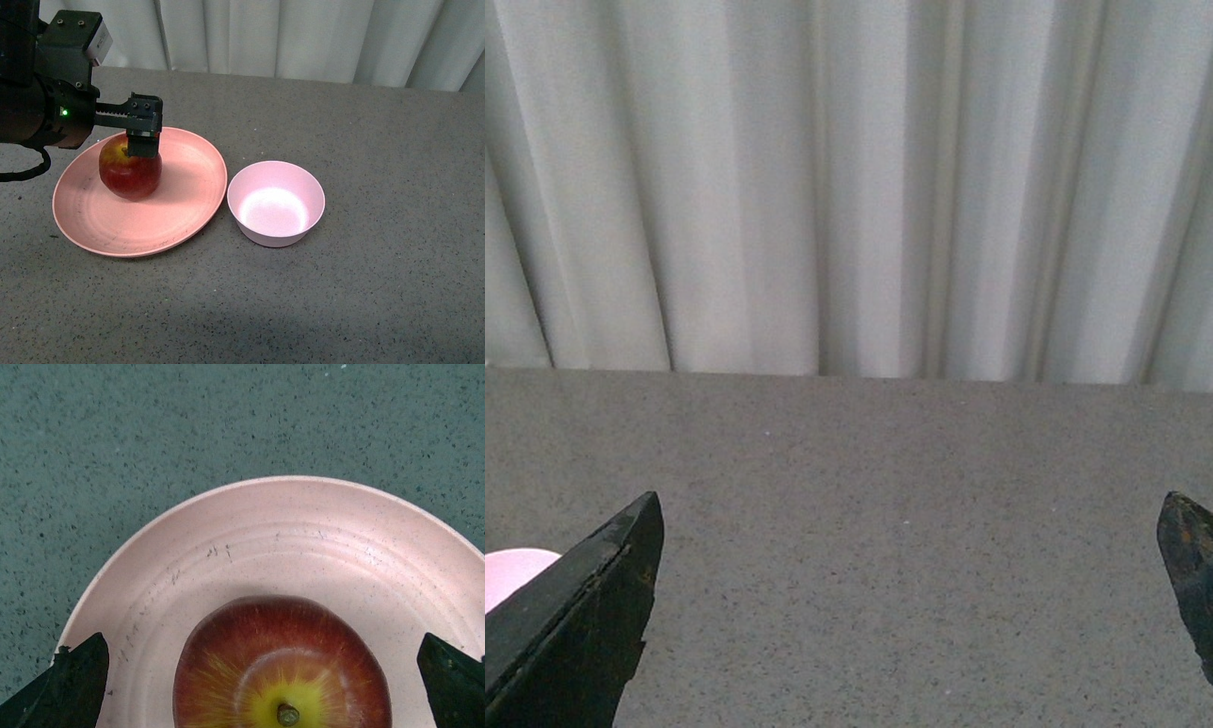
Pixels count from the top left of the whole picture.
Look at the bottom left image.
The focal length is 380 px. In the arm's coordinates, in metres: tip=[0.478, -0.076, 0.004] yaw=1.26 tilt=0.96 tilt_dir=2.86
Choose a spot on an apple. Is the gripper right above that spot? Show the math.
Apple: pixel (281, 699)
Going straight down, the gripper lands at: (259, 657)
Gap right in the image ~ 0.007 m
Gap up in the image ~ -0.011 m
Image right, in the arm's axes = (cos(yaw), sin(yaw)) = (cos(1.26), sin(1.26)) = (0.306, 0.952)
Image up, in the arm's axes = (-sin(yaw), cos(yaw)) = (-0.952, 0.306)
Move = gap right * image right + gap up * image up = 0.007 * (0.306, 0.952) + (-0.011) * (-0.952, 0.306) = (0.013, 0.003) m
Target = tip + move = (0.478, -0.076) + (0.013, 0.003) = (0.491, -0.073) m
Length of the move = sqrt(0.013**2 + 0.003**2) = 0.013 m
Lined up (within 0.02 m)? 0.013 < 0.02, so yes
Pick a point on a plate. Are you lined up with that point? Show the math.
Plate: pixel (301, 544)
Going straight down, the gripper lands at: (259, 657)
Gap right in the image ~ 0.027 m
Gap up in the image ~ 0.073 m
Image right, in the arm's axes = (cos(yaw), sin(yaw)) = (cos(1.26), sin(1.26)) = (0.306, 0.952)
Image up, in the arm's axes = (-sin(yaw), cos(yaw)) = (-0.952, 0.306)
Move = gap right * image right + gap up * image up = 0.027 * (0.306, 0.952) + 0.073 * (-0.952, 0.306) = (-0.061, 0.048) m
Target = tip + move = (0.478, -0.076) + (-0.061, 0.048) = (0.417, -0.028) m
Length of the move = sqrt((-0.061)**2 + 0.048**2) = 0.078 m
Lined up (within 0.02 m)? 0.078 >= 0.02, so no
